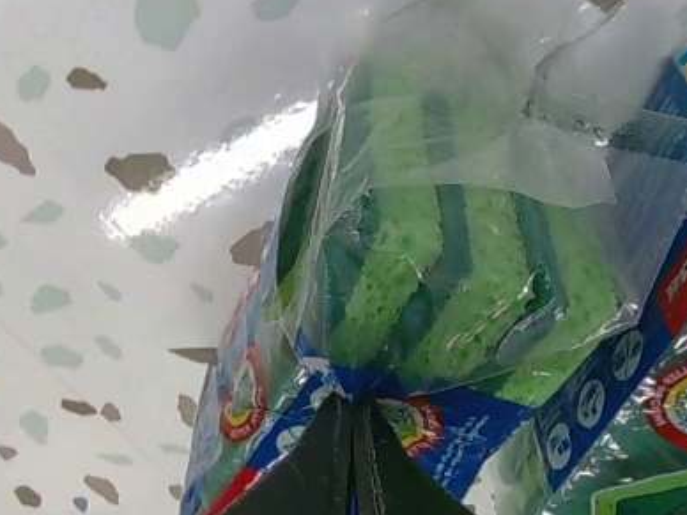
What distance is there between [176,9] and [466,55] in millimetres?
70

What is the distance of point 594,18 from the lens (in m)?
0.164

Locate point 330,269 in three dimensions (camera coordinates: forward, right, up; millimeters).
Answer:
(117, -2, -2)

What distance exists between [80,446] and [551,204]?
226 mm

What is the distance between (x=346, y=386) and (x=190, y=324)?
11.7 centimetres

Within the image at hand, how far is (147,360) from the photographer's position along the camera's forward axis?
244 mm

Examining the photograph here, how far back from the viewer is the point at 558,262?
0.119 meters

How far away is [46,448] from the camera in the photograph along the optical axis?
28.1 centimetres

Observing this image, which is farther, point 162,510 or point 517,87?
point 162,510

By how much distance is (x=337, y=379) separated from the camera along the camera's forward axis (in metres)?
0.127

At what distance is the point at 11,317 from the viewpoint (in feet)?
0.785

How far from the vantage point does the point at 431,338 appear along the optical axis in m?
0.118

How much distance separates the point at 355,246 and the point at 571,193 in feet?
0.149

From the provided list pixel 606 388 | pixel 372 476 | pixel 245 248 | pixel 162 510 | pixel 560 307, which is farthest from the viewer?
pixel 162 510

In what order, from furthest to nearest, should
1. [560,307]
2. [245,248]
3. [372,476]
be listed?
[245,248] → [560,307] → [372,476]

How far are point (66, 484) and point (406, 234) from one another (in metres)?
0.245

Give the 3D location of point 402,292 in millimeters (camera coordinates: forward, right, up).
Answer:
(115, 10, -6)

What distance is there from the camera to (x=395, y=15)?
16.8 centimetres

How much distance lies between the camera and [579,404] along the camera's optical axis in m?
0.164

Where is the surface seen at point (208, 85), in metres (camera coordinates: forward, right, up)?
(0.184, -0.034, 0.043)

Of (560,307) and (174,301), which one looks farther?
(174,301)

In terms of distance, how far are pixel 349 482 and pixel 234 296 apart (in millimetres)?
130

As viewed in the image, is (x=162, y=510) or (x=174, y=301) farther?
(x=162, y=510)
